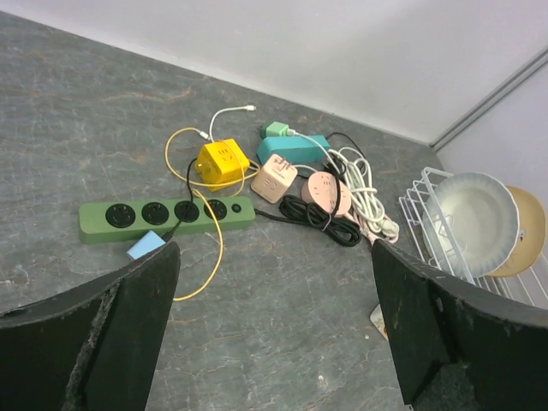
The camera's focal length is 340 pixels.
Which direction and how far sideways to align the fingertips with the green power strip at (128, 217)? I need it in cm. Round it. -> 20 cm left
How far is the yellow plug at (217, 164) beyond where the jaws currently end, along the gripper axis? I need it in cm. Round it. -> 31 cm
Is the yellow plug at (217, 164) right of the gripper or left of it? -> left
